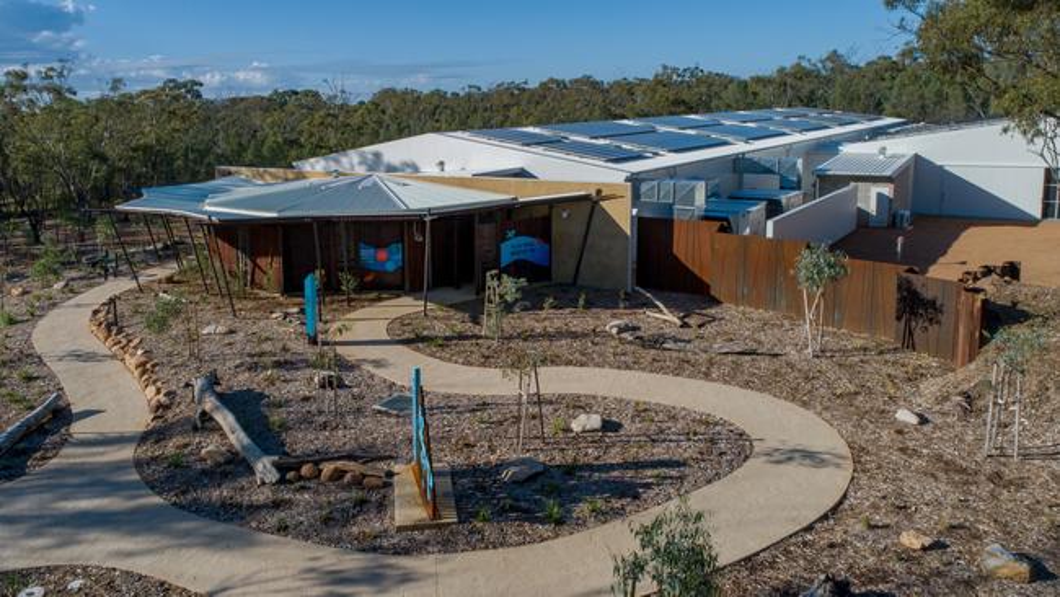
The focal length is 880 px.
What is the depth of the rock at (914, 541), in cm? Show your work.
Opposite edges: (899, 534), (931, 546)
Physical span ~ 36.2 cm
Apparent span = sqrt((931 - 899)**2 + (546 - 534)**2) = 34 px
Distance from the camera = focal length * physical span / apparent span = 880 * 36.2 / 34 = 936.9 cm
